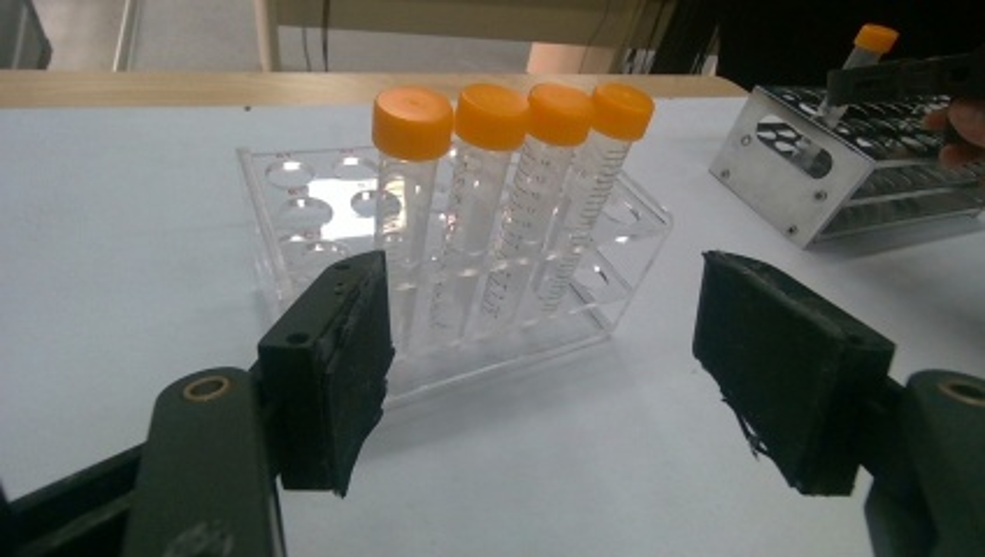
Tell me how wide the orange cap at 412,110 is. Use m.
0.020 metres
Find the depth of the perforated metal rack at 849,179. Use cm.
31.6 centimetres
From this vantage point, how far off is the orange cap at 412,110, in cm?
12.7 centimetres
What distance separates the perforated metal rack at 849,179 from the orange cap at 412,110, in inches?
12.3 inches
